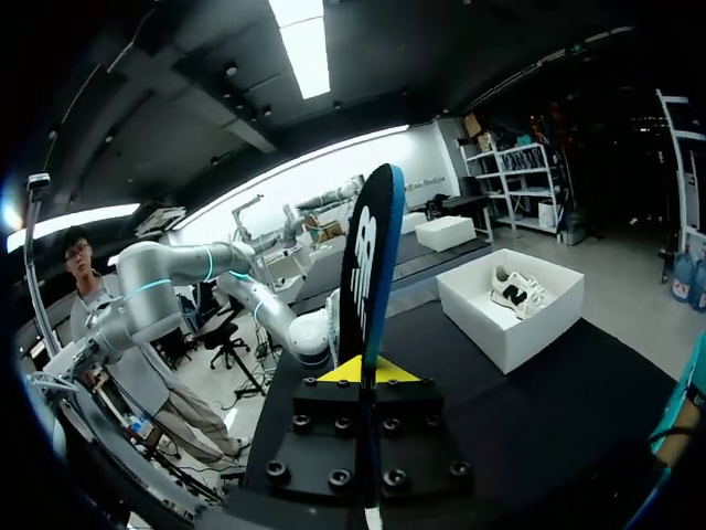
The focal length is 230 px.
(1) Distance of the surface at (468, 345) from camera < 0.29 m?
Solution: no
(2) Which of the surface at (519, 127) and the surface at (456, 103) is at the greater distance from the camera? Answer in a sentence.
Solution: That would be the surface at (456, 103).
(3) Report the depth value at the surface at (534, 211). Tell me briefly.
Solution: 3.29 m, roughly.
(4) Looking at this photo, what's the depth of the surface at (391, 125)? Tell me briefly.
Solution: Maybe 4.07 m.
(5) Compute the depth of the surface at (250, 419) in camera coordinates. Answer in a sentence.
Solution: It's 1.47 m away.
